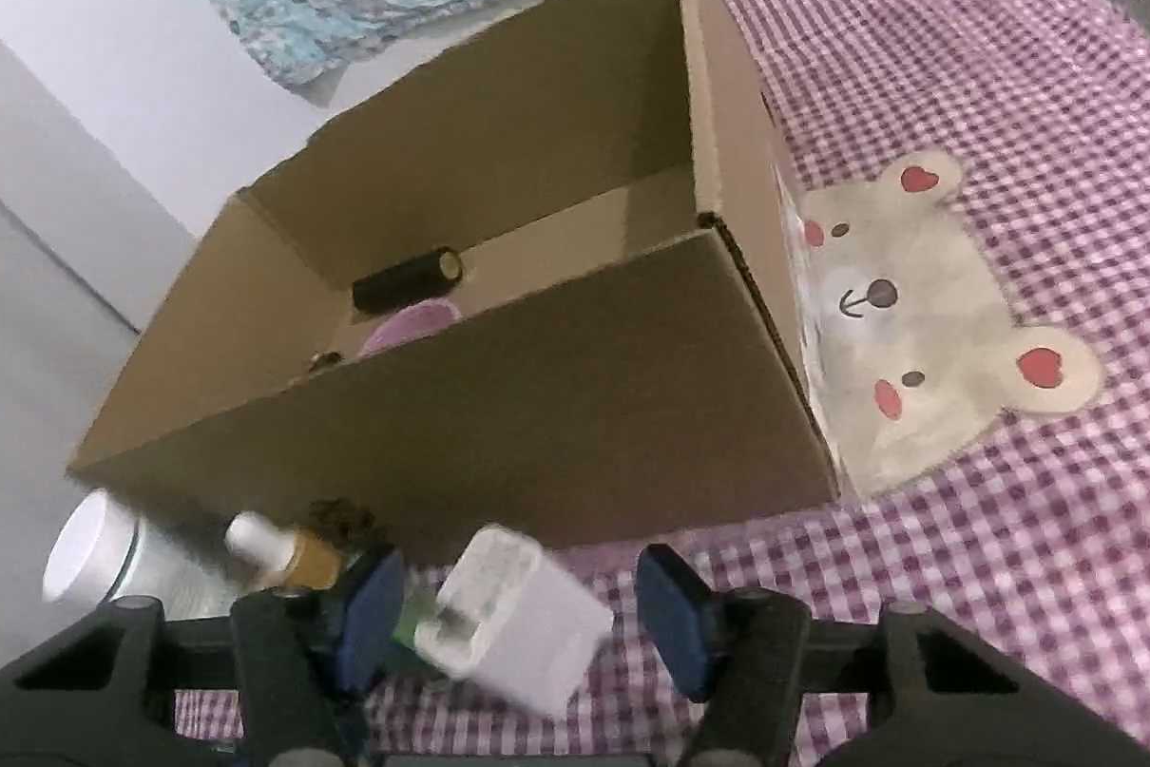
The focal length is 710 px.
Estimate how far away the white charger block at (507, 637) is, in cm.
19.7
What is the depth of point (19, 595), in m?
0.924
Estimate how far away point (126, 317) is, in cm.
120.7
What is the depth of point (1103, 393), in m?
0.157
